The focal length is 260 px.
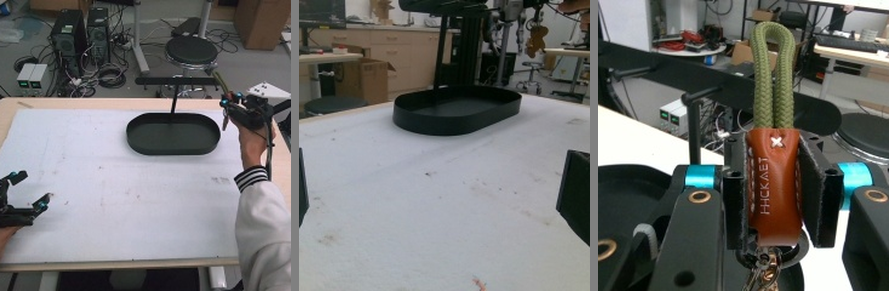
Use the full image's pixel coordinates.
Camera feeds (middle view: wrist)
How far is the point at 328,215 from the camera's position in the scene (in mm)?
205

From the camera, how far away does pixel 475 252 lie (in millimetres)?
188

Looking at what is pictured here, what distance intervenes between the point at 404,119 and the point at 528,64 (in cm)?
426.9

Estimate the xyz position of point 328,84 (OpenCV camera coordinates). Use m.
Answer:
(-1.164, -0.617, 2.506)

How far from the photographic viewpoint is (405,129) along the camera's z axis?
402 millimetres

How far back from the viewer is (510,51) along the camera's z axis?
4383 mm

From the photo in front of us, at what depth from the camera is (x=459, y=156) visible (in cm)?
33.0

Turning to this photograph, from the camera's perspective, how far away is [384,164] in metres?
0.294

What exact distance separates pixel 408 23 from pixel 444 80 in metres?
0.855

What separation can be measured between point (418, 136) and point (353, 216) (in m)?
0.192

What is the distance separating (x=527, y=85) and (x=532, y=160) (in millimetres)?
3825

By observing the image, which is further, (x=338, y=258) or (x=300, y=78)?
(x=300, y=78)

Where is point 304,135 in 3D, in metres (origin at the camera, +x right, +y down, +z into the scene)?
(-0.201, -0.015, 0.352)

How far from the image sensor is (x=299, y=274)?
151 millimetres

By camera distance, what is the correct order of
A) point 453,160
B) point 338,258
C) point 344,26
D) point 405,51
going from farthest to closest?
point 405,51
point 344,26
point 453,160
point 338,258

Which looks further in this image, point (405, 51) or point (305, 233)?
point (405, 51)

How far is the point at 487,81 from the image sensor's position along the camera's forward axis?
3.950m
